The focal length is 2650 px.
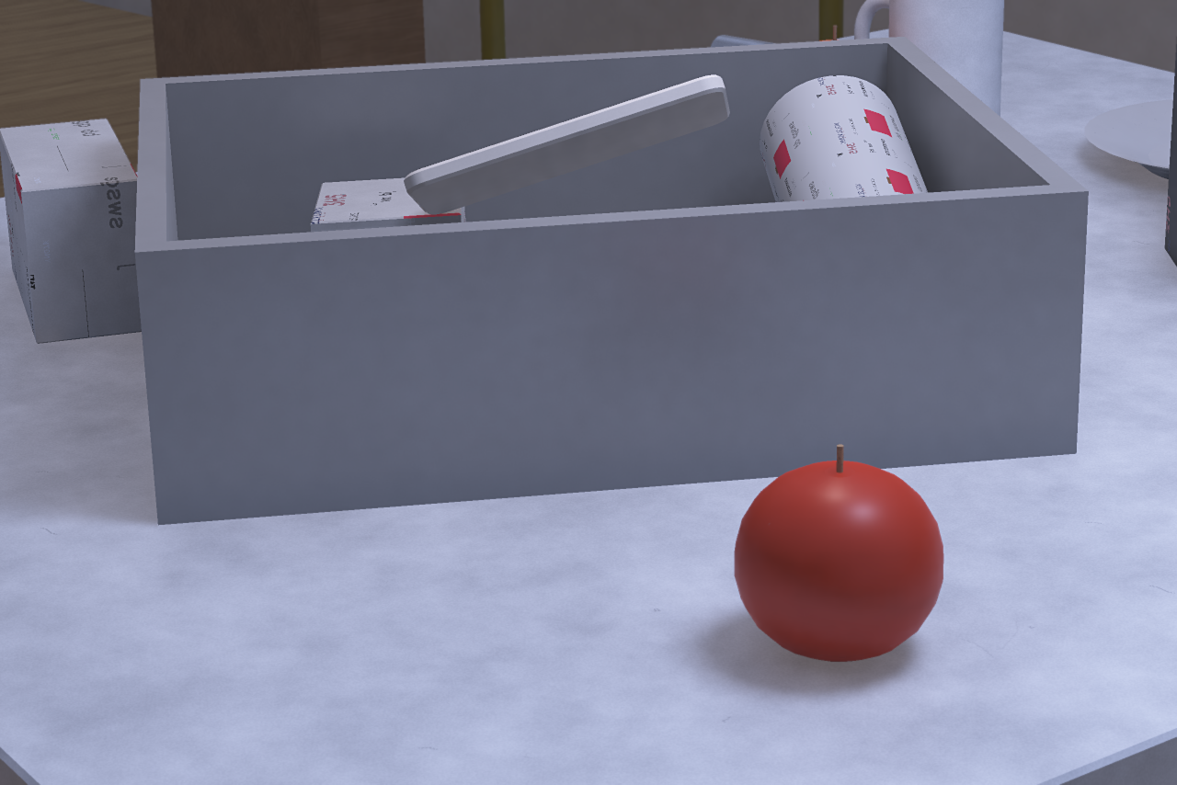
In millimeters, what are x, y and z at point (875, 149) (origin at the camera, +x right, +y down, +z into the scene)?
(138, -117, 1277)

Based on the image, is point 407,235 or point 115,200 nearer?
point 407,235

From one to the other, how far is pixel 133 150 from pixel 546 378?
11.728ft

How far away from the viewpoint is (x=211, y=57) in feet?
13.38

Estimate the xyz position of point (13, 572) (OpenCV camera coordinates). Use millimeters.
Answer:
(-232, 73, 1072)

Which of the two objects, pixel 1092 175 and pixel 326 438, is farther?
pixel 1092 175

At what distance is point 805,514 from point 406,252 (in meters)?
0.23

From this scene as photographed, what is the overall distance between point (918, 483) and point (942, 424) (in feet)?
0.10

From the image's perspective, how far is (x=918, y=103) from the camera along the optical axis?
4.390 ft

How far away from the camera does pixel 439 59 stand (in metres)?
4.98

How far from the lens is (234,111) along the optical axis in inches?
53.16

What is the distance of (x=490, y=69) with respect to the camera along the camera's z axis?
1.36 meters

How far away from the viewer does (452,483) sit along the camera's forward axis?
1.13 metres

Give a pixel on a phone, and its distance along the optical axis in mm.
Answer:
(569, 145), 1183 mm

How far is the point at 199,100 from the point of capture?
134.6cm

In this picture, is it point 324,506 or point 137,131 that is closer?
point 324,506

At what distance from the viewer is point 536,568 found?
3.492 feet

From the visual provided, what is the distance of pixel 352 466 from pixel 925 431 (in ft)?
0.82
